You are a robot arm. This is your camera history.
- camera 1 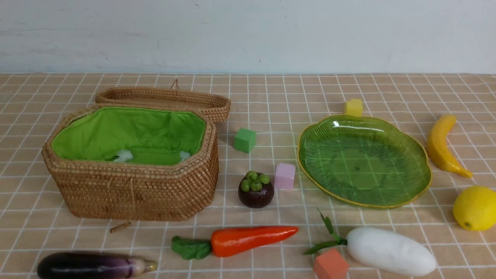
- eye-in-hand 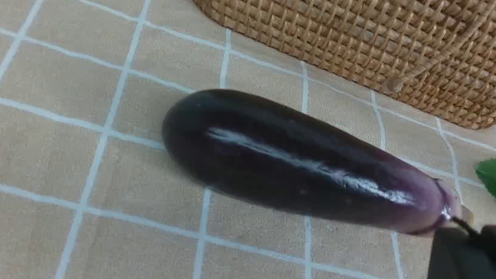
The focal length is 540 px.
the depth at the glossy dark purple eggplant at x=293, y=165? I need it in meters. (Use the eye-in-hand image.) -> 0.221 m.
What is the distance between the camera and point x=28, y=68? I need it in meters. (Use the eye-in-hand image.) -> 0.247 m.
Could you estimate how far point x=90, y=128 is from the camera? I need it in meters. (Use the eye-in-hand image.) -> 0.239 m.
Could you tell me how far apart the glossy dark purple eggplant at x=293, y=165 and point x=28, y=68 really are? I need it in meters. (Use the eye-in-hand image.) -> 0.127 m.
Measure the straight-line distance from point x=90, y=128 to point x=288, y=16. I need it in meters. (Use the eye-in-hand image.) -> 0.124 m.
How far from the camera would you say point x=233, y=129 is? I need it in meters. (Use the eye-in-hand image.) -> 0.220 m.
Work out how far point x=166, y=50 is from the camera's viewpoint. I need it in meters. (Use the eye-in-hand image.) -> 0.293 m.
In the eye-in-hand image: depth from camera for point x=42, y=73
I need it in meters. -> 0.248 m.
